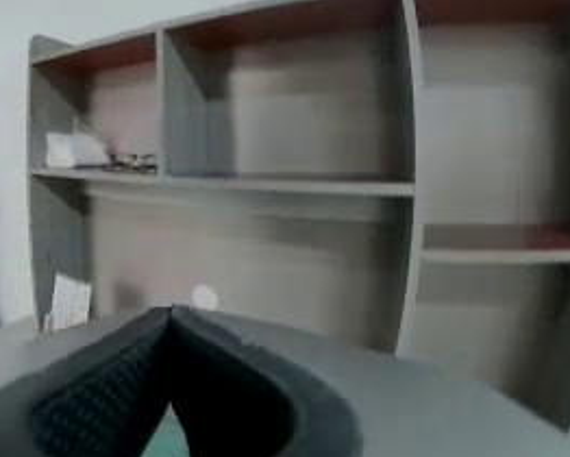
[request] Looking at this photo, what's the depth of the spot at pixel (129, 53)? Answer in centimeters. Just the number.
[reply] 44.4
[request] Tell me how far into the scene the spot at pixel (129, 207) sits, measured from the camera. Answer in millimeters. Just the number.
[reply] 580
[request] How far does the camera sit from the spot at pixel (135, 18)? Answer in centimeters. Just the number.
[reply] 48.8
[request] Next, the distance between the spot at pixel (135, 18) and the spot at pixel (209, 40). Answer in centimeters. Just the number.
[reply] 21.2
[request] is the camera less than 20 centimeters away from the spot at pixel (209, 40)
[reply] no
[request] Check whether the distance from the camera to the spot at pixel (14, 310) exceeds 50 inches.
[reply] no
